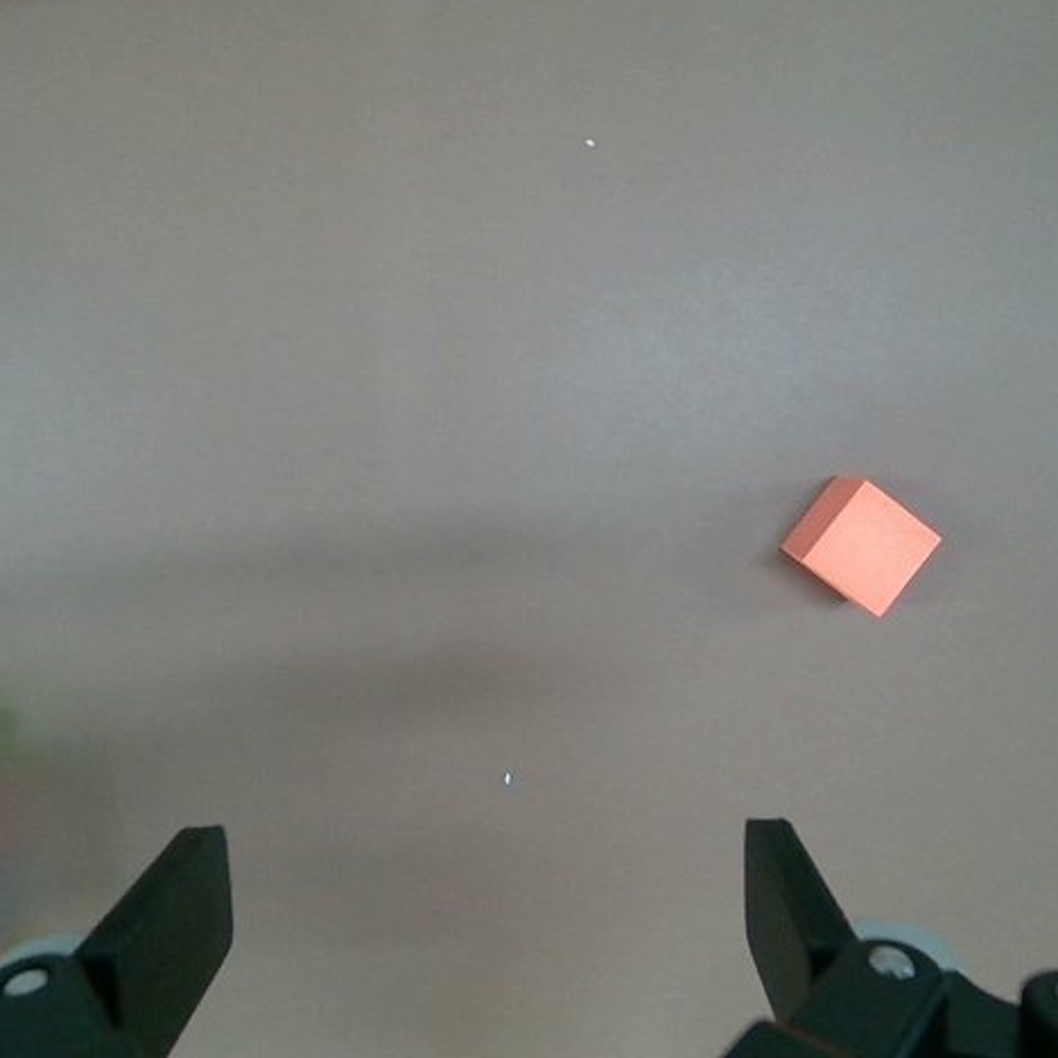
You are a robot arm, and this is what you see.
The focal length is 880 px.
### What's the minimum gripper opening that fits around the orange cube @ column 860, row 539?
It measures about 74 mm.

